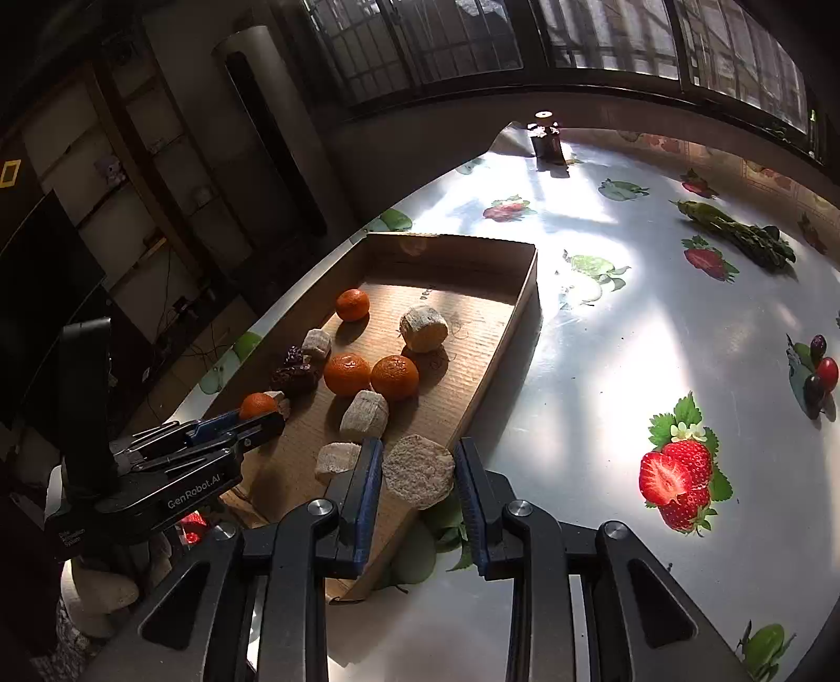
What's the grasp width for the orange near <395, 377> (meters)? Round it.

~0.03 meters

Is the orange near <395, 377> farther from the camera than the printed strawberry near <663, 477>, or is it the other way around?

the orange

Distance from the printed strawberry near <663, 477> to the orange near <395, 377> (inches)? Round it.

~7 inches

